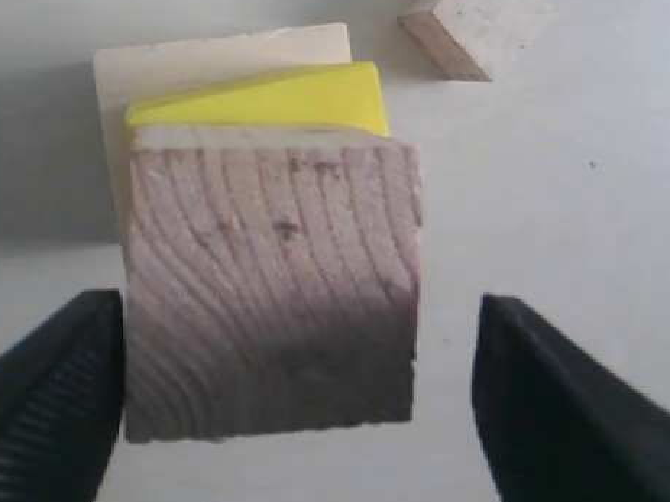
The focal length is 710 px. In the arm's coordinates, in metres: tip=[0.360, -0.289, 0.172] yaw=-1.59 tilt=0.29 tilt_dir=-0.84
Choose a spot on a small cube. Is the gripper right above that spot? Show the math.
Small cube: pixel (482, 10)
Where the gripper would land: (310, 345)
Offset right in the image ~ 0.103 m
Offset up in the image ~ 0.061 m
Image right, in the arm's axes = (cos(yaw), sin(yaw)) = (cos(-1.59), sin(-1.59)) = (-0.019, -1.000)
Image up, in the arm's axes = (-sin(yaw), cos(yaw)) = (1.000, -0.019)
Move = offset right * image right + offset up * image up = 0.103 * (-0.019, -1.000) + 0.061 * (1.000, -0.019) = (0.059, -0.104) m
Target = tip + move = (0.360, -0.289) + (0.059, -0.104) = (0.419, -0.393) m
Distance to move = sqrt(0.059**2 + (-0.104)**2) = 0.120 m
Lined up (within 0.02 m)? 0.120 >= 0.02, so no
